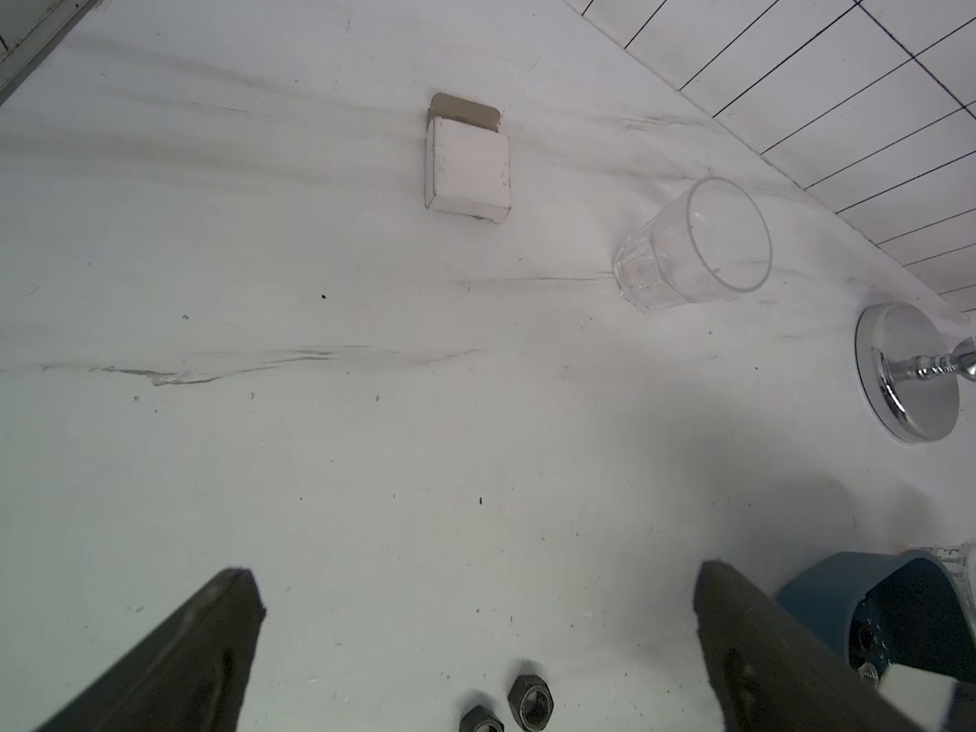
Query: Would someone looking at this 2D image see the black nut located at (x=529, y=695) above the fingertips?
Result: No.
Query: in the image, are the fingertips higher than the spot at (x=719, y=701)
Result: Yes.
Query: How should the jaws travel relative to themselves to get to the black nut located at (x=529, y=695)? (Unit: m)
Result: 0.044 m to the right, 0.234 m down, 0.095 m forward.
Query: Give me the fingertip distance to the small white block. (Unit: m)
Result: 0.299 m.
